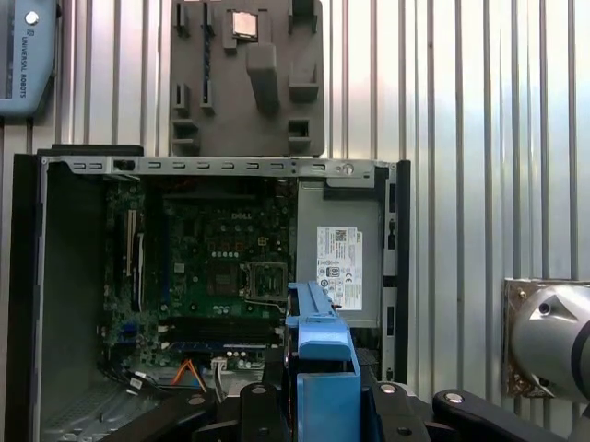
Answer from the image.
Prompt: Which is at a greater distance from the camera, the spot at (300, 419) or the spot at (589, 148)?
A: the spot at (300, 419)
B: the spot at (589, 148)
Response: B: the spot at (589, 148)

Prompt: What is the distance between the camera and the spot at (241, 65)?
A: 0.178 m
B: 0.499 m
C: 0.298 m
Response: B: 0.499 m

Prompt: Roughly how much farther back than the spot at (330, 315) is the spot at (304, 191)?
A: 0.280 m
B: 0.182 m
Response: B: 0.182 m

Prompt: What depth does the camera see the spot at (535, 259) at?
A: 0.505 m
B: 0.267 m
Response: A: 0.505 m

